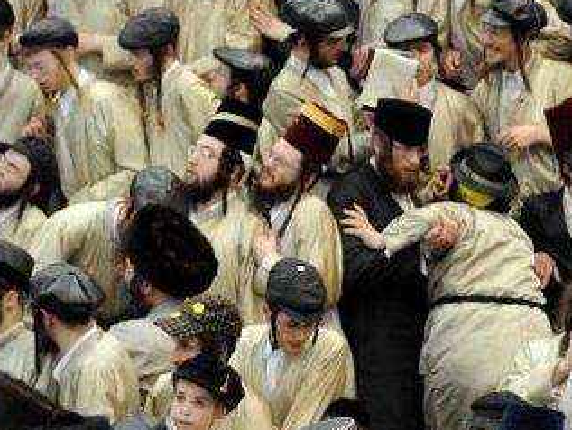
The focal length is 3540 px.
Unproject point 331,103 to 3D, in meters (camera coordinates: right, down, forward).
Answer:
(0.16, -0.40, 12.70)

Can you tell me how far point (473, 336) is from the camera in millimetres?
11706

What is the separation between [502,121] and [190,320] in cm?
229

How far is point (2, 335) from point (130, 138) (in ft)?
6.09

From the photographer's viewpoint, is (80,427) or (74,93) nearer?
(80,427)

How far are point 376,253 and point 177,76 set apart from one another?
1.47 m

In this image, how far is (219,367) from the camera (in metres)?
10.2

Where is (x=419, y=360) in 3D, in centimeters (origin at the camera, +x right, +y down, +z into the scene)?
(45, 49, 1196)

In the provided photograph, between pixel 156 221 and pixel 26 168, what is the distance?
0.96 metres

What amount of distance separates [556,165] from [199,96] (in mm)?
1323

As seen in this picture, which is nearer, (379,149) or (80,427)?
(80,427)

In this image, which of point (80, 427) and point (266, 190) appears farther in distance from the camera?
point (266, 190)

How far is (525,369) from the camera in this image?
11.0 meters

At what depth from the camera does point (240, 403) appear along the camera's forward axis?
1090 cm

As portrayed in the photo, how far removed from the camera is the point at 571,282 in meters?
11.0

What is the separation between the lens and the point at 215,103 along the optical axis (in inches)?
507

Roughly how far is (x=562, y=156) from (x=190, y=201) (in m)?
1.30

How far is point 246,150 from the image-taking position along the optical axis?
12164mm

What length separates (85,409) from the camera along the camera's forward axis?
427 inches

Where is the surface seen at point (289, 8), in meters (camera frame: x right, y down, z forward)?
(0.01, -0.75, 12.79)

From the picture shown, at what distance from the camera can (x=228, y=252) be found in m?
11.9
